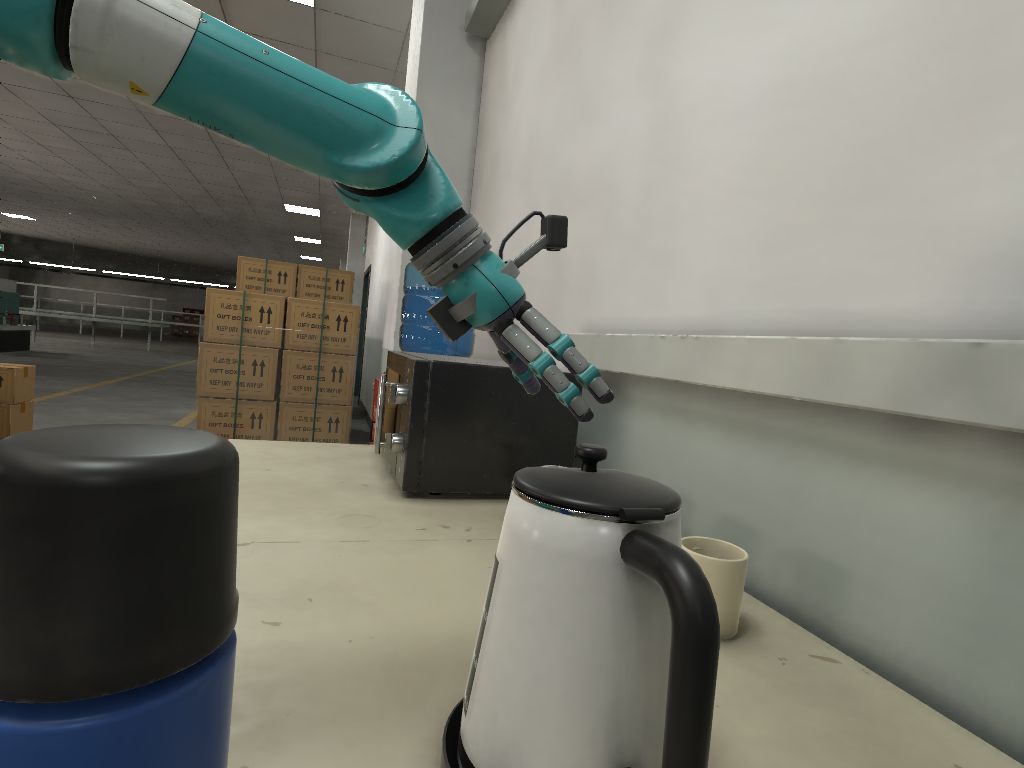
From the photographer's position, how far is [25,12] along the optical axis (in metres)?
0.290

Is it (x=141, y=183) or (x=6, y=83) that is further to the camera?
(x=141, y=183)

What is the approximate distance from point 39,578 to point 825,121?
90.4cm

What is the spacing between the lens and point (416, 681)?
0.502 m

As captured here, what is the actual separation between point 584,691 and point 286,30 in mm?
4845

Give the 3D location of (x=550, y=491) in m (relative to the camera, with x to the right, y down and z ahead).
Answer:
(0.025, 0.068, 0.355)

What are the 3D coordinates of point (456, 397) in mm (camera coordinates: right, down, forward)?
(-108, 26, 1080)

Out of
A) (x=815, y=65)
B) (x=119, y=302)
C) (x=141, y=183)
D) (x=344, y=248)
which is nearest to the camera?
(x=815, y=65)

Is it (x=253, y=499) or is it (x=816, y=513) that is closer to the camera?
(x=816, y=513)

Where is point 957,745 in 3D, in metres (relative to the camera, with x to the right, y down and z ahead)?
(0.393, 0.319, 0.491)

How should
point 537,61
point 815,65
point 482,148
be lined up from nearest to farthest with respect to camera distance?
point 815,65
point 537,61
point 482,148

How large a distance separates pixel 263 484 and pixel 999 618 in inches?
42.43

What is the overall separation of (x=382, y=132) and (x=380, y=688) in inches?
17.71

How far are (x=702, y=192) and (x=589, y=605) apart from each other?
85.2 centimetres

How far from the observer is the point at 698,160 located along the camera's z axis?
1.001 m

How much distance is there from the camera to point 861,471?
65.8cm

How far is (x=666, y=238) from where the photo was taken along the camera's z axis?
107.8 cm

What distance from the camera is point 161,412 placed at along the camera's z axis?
620.7 centimetres

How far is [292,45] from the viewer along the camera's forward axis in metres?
4.192

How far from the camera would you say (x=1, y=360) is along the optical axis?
31.485ft

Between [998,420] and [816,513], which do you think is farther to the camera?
[816,513]

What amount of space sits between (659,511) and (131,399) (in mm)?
8114

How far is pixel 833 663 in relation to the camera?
61.2 cm
